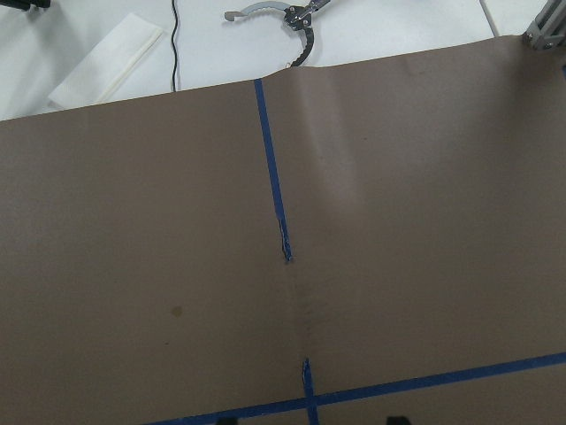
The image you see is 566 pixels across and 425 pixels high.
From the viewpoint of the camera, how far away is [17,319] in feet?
1.523

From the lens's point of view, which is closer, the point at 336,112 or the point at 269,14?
the point at 336,112

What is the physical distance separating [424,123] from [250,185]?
0.762 ft

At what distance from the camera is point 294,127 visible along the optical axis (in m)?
0.526

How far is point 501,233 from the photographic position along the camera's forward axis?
46.7 centimetres

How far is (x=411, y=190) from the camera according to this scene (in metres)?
0.489

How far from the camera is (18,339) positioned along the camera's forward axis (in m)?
0.457

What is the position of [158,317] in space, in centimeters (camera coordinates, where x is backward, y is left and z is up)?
(-45.7, 13.8, -11.4)

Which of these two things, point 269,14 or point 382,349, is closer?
point 382,349

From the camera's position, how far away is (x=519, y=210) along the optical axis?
474mm

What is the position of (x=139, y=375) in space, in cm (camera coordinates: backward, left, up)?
(-43.8, 15.3, -17.1)

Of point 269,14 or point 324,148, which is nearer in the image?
point 324,148

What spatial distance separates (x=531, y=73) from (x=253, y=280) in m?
0.443

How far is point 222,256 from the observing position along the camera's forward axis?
0.476 metres

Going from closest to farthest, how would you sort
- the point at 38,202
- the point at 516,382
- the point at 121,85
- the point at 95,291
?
the point at 516,382, the point at 95,291, the point at 38,202, the point at 121,85

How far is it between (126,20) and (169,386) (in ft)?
2.024

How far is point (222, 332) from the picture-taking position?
0.448 metres

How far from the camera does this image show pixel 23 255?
48.9 cm

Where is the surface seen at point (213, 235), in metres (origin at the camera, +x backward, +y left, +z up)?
(-0.485, 0.082, -0.024)

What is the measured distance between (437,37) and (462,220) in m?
0.377

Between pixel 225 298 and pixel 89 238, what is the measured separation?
0.598 feet

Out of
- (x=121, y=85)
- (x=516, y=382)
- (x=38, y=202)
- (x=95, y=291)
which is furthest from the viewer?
(x=121, y=85)

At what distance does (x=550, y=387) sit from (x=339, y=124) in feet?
1.208
